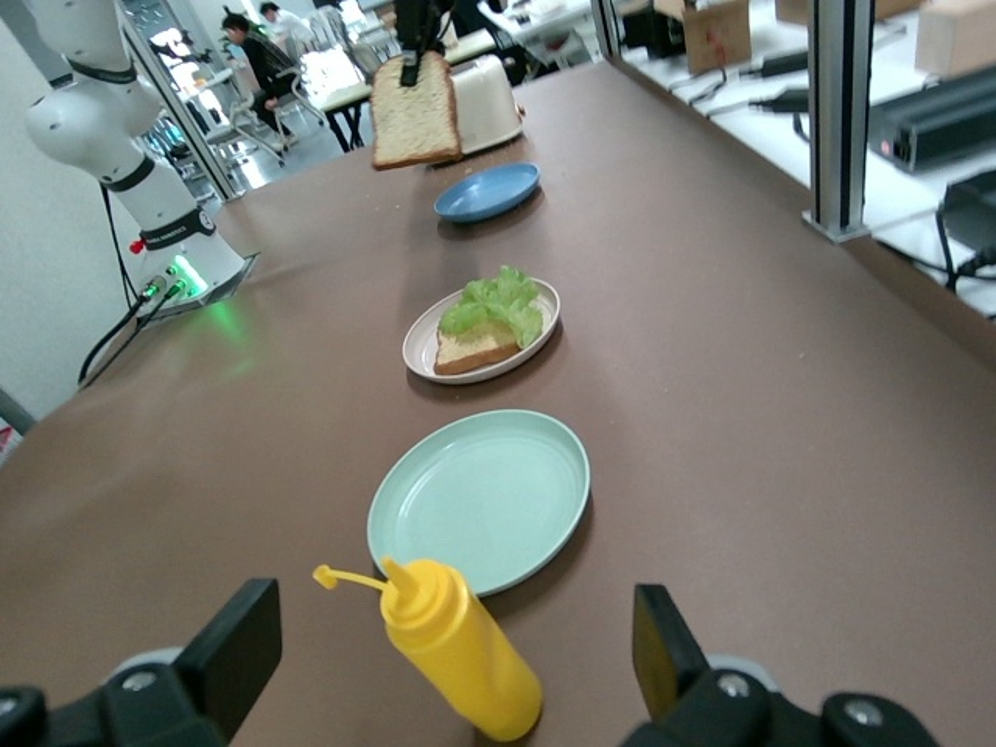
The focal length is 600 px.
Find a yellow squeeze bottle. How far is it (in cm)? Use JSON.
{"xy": [438, 623], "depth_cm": 29.8}
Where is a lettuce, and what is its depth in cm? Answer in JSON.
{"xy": [503, 299], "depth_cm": 71.7}
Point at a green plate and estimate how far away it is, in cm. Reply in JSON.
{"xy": [486, 498], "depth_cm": 52.8}
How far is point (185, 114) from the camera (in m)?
1.67
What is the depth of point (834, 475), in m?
0.44
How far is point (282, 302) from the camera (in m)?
1.03
